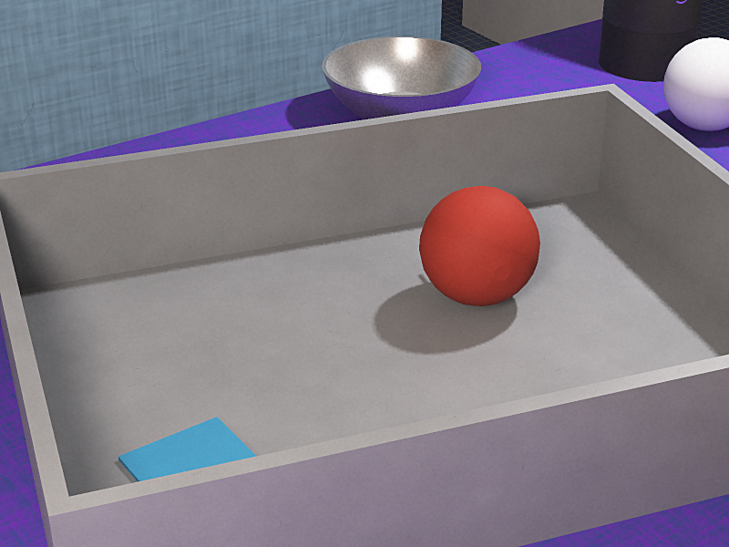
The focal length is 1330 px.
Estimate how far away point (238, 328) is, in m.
0.739
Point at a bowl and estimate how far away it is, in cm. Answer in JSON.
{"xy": [400, 75], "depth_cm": 102.6}
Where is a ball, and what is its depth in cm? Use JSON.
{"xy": [700, 85], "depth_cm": 92.9}
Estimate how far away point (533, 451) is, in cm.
56.6
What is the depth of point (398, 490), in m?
0.551
